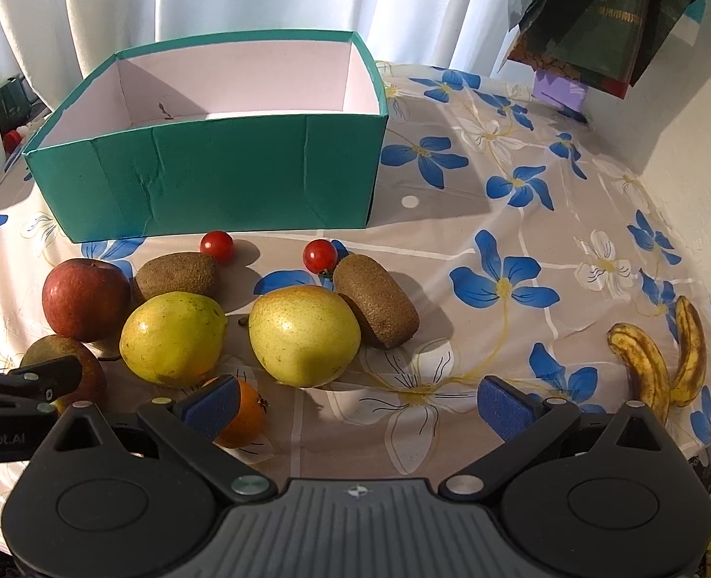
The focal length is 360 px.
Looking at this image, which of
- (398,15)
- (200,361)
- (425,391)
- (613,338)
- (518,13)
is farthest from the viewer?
(398,15)

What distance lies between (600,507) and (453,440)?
18.5 centimetres

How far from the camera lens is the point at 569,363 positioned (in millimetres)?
254

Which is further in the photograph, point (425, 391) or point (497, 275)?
point (497, 275)

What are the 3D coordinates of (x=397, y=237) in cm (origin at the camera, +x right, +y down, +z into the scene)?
(3.6, -4.3, 30.4)

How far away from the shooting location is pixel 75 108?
0.24 m

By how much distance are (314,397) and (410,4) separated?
0.57 m

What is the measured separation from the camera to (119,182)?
220 mm

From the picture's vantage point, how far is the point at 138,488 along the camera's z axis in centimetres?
4.8

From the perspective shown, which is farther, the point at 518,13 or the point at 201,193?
the point at 518,13

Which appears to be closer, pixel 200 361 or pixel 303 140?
pixel 200 361

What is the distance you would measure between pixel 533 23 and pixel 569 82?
0.11m

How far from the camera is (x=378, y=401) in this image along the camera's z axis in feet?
0.74

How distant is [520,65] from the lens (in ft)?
1.78

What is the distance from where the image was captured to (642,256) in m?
0.35

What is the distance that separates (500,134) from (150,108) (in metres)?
0.46

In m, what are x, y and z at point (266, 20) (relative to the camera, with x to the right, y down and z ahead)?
(-0.137, -0.412, 0.435)

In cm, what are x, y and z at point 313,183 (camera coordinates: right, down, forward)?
(-3.1, -7.6, 25.5)

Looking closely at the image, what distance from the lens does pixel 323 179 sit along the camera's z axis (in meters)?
0.25

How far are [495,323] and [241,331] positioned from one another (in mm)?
189

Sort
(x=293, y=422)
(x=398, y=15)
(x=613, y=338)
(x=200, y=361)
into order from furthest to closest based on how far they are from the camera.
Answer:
(x=398, y=15), (x=613, y=338), (x=293, y=422), (x=200, y=361)

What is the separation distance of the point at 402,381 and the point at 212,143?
0.20 m

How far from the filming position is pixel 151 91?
0.34 metres
